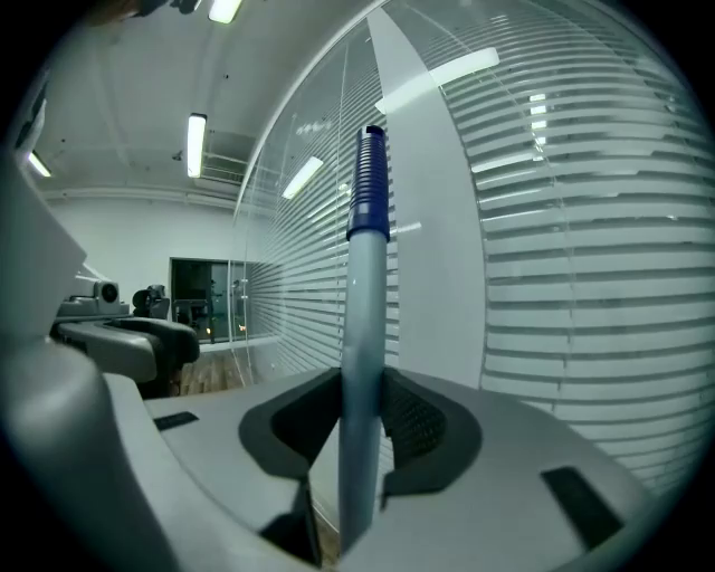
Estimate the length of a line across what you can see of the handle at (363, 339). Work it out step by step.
Physical span: about 2.5 cm
Edges: (343, 338), (384, 340)
Apparent span = sqrt((384 - 343)^2 + (340 - 338)^2) = 41 px
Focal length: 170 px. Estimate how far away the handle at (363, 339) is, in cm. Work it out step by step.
Depth = focal length * physical span / apparent span = 170 * 2.5 / 41 = 10.4 cm
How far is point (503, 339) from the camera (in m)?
0.13
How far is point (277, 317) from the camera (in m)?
0.58
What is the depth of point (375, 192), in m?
0.11
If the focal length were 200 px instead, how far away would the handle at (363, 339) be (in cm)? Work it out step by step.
Depth = focal length * physical span / apparent span = 200 * 2.5 / 41 = 12.2 cm
